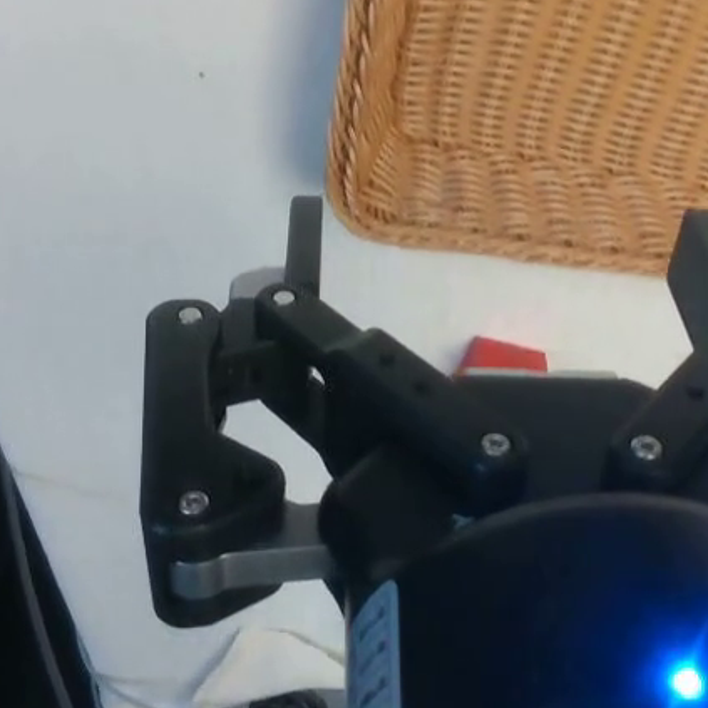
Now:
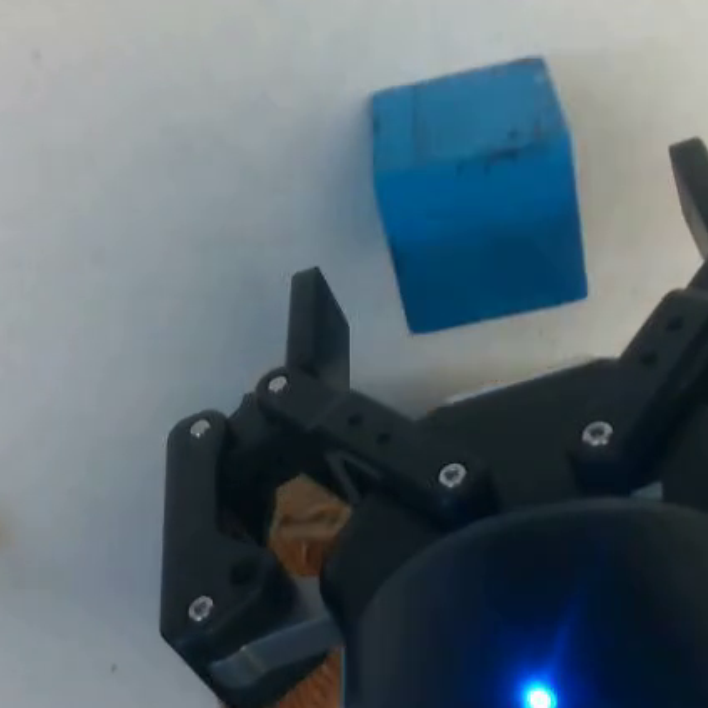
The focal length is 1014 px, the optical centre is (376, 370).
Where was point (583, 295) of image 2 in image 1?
out of view
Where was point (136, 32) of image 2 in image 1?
out of view
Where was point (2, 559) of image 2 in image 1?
out of view
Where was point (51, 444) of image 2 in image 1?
out of view
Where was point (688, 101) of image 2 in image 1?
out of view
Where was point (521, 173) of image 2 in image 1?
out of view
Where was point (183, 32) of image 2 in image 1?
out of view
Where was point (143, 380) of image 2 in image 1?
out of view
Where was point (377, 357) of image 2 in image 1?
out of view
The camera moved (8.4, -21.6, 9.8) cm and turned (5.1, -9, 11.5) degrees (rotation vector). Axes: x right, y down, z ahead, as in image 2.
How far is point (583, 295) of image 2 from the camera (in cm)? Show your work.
Match in image 1: out of view, so can't triangulate
Estimated depth ≈ 26.5 cm
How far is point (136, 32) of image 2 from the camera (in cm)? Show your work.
Match in image 1: out of view, so can't triangulate
Estimated depth ≈ 27.4 cm
